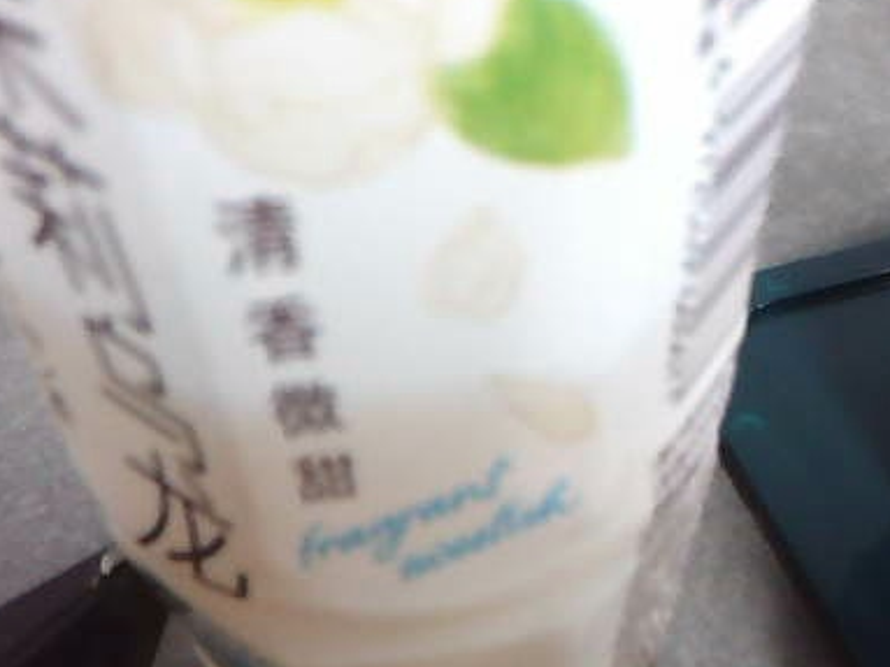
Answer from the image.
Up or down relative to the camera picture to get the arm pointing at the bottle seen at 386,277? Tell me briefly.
Up.
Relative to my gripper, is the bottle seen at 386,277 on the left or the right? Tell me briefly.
Hmm, left.
